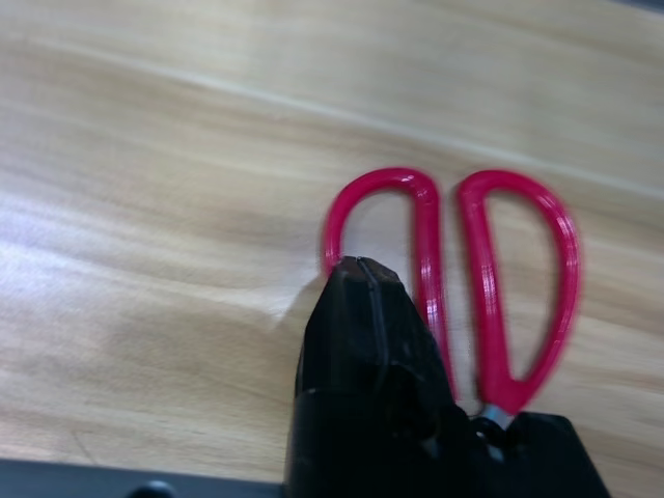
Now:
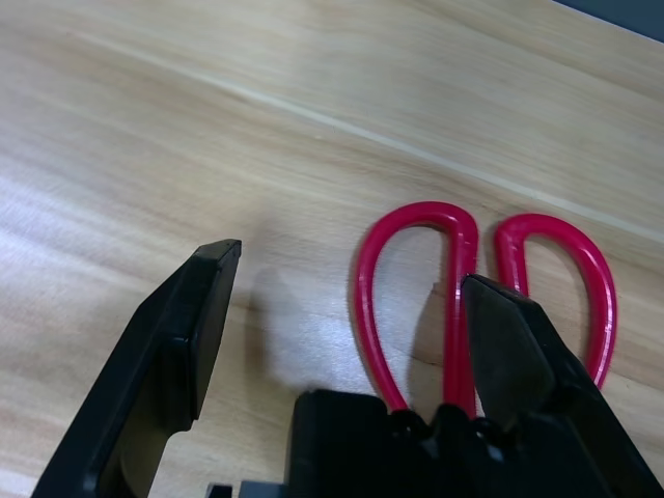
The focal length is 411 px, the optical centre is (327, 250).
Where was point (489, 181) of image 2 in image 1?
[447, 144]
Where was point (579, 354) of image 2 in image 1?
[548, 302]
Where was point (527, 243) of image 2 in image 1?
[489, 199]
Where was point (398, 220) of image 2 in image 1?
[360, 188]
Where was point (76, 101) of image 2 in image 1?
[38, 104]
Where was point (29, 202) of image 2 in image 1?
[1, 206]
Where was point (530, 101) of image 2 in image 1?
[481, 64]
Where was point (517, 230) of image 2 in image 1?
[476, 188]
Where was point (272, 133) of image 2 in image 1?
[232, 118]
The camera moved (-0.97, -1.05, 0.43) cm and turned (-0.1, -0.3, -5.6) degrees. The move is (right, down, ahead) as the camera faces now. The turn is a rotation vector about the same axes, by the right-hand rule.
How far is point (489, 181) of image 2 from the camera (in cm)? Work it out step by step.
Same point in image 1: (447, 144)
Lens distortion: small
Without the rotation = (447, 144) rotated by (0.1, 0.3, 5.6) degrees = (459, 155)
Shift in x = 459 − 489 = -30 px
Pixels from centre = 459 − 327 = 132 px
Depth = (focal length × move right − pixels from centre × move ahead) ÷ shift = (411 × (-0.97) − 132 × 0.43) ÷ (-30) = (-398.67 − 56.76) ÷ (-30) = -455.43 ÷ (-30) = 15.2 cm
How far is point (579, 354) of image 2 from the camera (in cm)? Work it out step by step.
Same point in image 1: (548, 302)
Lens distortion: small
Without the rotation = (548, 302) rotated by (0.1, 0.3, 5.6) degrees = (545, 323)
Shift in x = 545 − 579 = -34 px
Pixels from centre = 545 − 327 = 218 px
Depth = (focal length × move right − pixels from centre × move ahead) ÷ shift = (411 × (-0.97) − 218 × 0.43) ÷ (-34) = (-398.67 − 93.74) ÷ (-34) = -492.41 ÷ (-34) = 14.5 cm
